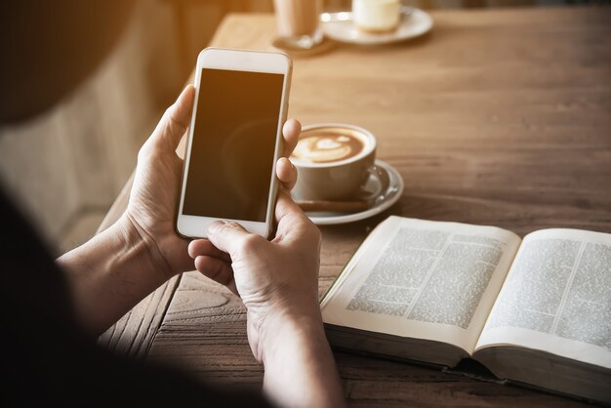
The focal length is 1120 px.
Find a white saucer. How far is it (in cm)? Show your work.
Position in the image: (364, 38)
Opposite edges: (323, 31), (431, 25)
Size in the image = √((431 − 323)² + (31 − 25)²) = 108 px
Physical size ≈ 15.6 cm
Distance = focal length × physical size ÷ size in the image = 1120 × 15.6 ÷ 108 = 161.8 cm
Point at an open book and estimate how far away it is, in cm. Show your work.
Position in the image: (481, 302)
Opposite edges: (335, 282), (610, 319)
Size in the image = √((610 − 335)² + (319 − 282)²) = 277 px
Physical size ≈ 22.9 cm
Distance = focal length × physical size ÷ size in the image = 1120 × 22.9 ÷ 277 = 92.6 cm
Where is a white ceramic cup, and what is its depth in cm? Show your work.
Position in the image: (336, 170)
Opposite edges: (293, 189), (375, 146)
Size in the image = √((375 − 293)² + (189 − 146)²) = 93 px
Physical size ≈ 9.2 cm
Distance = focal length × physical size ÷ size in the image = 1120 × 9.2 ÷ 93 = 110.8 cm
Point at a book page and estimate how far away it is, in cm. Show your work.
Position in the image: (423, 281)
Opposite edges: (321, 305), (510, 262)
Size in the image = √((510 − 321)² + (305 − 262)²) = 194 px
Physical size ≈ 16.6 cm
Distance = focal length × physical size ÷ size in the image = 1120 × 16.6 ÷ 194 = 95.8 cm
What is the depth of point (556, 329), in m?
0.877
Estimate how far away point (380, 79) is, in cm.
146.1
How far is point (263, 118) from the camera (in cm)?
101.8
